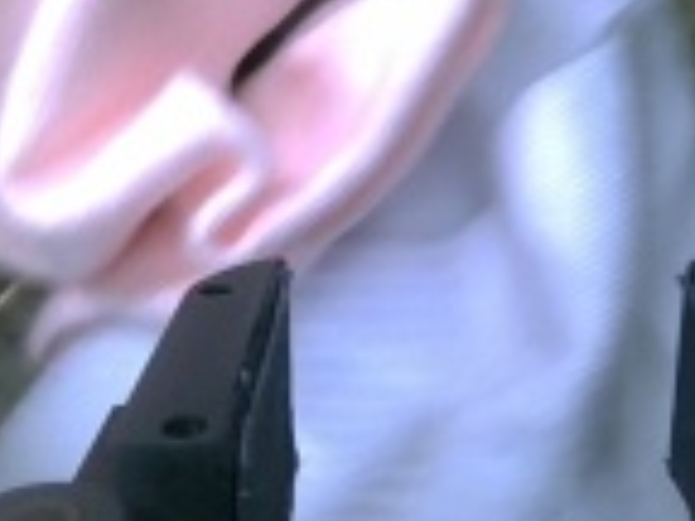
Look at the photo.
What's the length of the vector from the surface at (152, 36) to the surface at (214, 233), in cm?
2.2

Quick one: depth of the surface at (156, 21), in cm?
11.2

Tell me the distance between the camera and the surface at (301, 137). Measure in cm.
11.5

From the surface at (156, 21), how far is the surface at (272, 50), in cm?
1.4

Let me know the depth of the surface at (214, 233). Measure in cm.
11.0

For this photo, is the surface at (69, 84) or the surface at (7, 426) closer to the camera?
surface at (69, 84)

